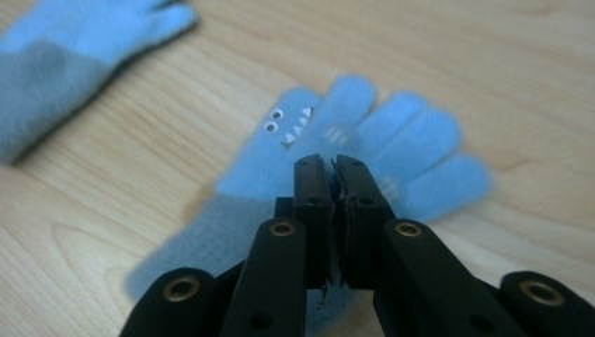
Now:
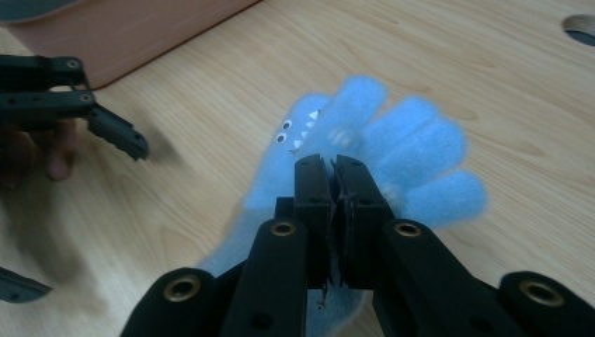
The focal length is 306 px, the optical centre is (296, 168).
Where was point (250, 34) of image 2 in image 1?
out of view
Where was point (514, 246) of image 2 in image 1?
[318, 31]
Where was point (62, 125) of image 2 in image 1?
moved
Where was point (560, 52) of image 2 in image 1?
out of view
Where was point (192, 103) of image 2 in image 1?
out of view
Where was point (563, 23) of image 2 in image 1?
out of view
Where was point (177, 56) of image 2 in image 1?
out of view
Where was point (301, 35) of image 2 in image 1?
out of view
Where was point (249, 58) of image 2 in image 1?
out of view
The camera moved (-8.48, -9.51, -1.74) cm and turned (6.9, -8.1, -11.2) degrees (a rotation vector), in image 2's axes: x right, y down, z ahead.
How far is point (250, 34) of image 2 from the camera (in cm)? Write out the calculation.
Same point in image 1: out of view, so can't triangulate
Depth by eye ≈ 30.6 cm
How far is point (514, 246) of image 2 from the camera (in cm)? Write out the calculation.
Same point in image 1: (318, 31)
Lens distortion: small
With the camera's turn undone = (318, 31) rotated by (-6.9, 8.1, 11.2) degrees = (382, 81)
Disparity in y = 81 − 246 = -165 px
Pixels from centre = 81 − 168 = -87 px
Depth = (focal length × move down − pixels from centre × move ahead) ÷ disparity = (306 × (-9.51) − (-87) × (-1.74)) ÷ (-165) = (-2910.06 − 151.38) ÷ (-165) = -3061.44 ÷ (-165) = 18.6 cm
